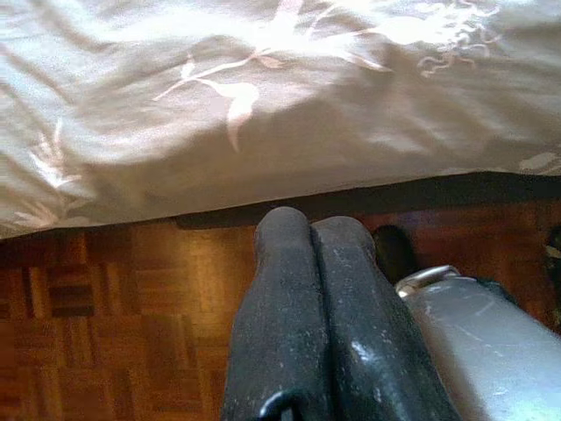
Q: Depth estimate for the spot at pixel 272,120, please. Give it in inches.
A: About 10.7 in.
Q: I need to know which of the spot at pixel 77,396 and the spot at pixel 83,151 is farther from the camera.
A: The spot at pixel 77,396 is the farther one.
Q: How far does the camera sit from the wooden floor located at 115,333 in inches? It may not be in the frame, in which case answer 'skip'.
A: It's roughly 33.7 in from the lens.
